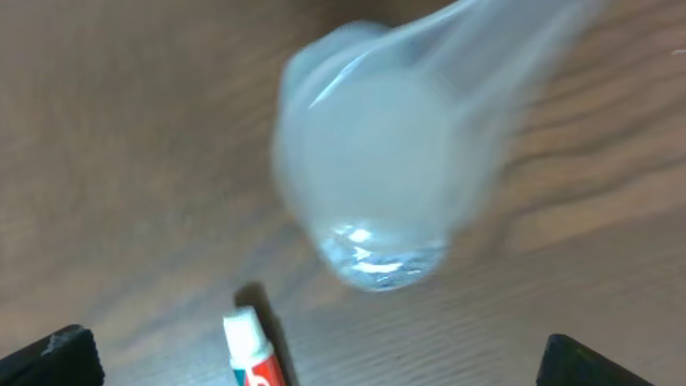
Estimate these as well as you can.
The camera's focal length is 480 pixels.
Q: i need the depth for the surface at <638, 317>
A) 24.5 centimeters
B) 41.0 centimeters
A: A
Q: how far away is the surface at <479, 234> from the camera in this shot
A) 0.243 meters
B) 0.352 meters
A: A
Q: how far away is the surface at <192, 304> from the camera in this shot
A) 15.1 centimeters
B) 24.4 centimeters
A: B
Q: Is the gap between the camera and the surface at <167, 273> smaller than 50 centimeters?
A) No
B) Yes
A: B
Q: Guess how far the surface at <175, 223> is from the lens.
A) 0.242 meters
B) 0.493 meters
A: A
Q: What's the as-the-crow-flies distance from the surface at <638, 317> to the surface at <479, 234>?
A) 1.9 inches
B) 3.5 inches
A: B
